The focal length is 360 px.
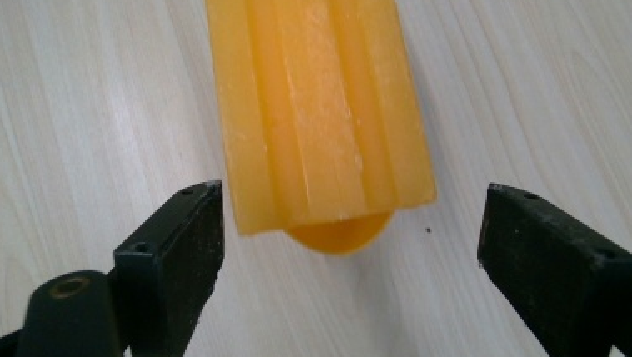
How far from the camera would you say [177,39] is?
0.21m

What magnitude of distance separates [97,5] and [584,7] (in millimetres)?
301

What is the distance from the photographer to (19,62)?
0.21 meters

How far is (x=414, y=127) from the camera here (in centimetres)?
12.7

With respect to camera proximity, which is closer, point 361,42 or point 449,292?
point 361,42

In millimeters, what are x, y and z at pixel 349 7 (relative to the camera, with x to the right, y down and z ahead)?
(12, -63, 132)

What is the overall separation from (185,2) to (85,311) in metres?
0.21

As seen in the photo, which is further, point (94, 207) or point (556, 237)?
point (94, 207)

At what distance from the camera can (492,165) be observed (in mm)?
211

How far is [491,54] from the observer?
0.22 m

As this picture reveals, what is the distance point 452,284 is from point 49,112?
0.25 metres

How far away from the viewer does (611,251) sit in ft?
0.21

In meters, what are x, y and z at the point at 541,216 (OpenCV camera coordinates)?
(0.048, 0.008, 0.077)

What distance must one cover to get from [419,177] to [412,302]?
0.10 metres

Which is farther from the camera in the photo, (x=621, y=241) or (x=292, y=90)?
(x=621, y=241)

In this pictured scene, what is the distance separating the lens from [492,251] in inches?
3.65

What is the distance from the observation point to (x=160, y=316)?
0.220 feet

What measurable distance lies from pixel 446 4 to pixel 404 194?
0.16m

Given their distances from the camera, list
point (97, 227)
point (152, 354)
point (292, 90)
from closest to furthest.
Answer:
point (152, 354), point (292, 90), point (97, 227)

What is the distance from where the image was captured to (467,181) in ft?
0.69

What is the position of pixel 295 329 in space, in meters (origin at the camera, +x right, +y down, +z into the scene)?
(-0.011, 0.081, 0.195)

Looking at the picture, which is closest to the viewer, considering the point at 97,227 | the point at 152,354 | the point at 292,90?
the point at 152,354

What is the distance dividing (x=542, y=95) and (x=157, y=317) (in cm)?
23.8
